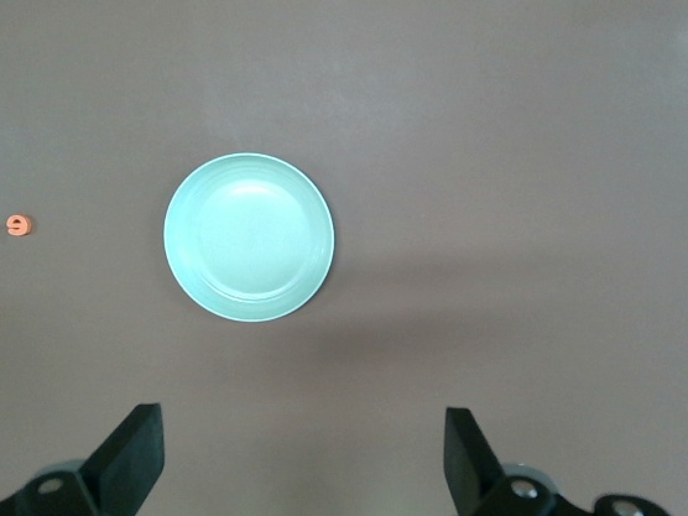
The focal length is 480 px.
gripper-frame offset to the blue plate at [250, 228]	left 3.6 inches / up 1.2 inches / forward 16.5 inches
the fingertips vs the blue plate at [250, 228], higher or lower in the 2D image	lower
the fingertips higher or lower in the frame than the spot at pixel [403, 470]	higher
